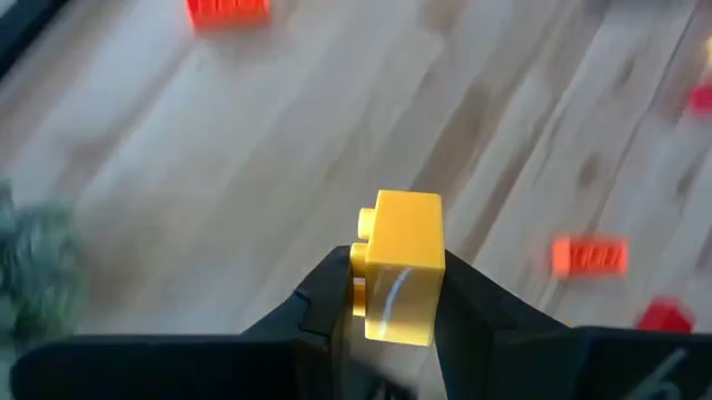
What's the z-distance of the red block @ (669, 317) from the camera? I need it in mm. I'd say 351 mm.
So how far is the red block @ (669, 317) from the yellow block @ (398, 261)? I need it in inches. Around 16.1 in.
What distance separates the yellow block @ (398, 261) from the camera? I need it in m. Approximately 0.087 m.
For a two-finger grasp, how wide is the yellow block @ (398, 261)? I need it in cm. The yellow block @ (398, 261): about 2.3 cm.
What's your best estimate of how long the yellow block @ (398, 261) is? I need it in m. It comes to about 0.042 m.
